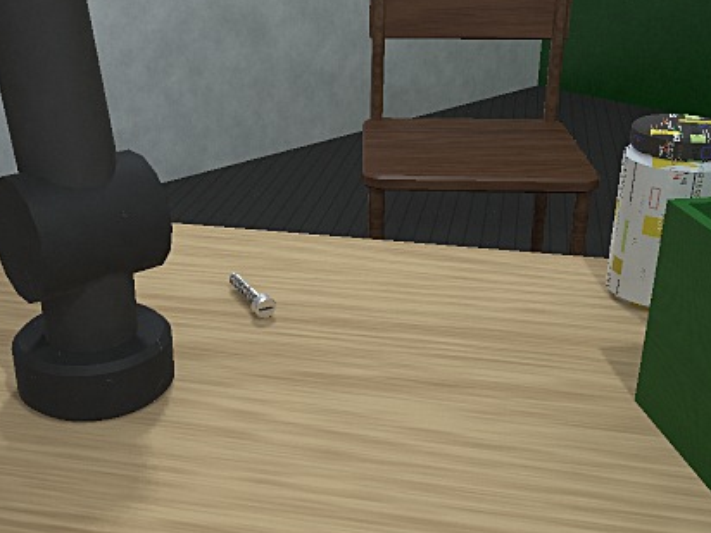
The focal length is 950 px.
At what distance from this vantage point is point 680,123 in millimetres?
629

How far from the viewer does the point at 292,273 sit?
0.694 m

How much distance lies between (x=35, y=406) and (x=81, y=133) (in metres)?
0.152

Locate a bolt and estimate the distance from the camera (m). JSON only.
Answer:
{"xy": [259, 304], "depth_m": 0.619}

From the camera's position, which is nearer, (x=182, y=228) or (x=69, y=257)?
(x=69, y=257)

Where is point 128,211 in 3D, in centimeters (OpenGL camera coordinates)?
(-11.8, 2.9, -48.8)

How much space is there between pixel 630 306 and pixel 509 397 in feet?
0.514

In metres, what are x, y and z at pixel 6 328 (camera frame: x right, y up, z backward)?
(-0.227, -0.040, -0.606)

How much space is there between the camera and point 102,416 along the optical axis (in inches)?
19.91

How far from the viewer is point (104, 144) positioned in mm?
487

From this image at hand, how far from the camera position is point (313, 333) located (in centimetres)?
60.9

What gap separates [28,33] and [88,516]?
234 millimetres

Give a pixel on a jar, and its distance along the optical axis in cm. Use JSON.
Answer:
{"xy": [656, 176], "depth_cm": 60.9}

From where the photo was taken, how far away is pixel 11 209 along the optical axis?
18.77 inches

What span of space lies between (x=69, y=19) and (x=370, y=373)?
0.258 metres

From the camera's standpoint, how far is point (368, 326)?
2.031ft

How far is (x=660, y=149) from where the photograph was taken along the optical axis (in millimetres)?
605
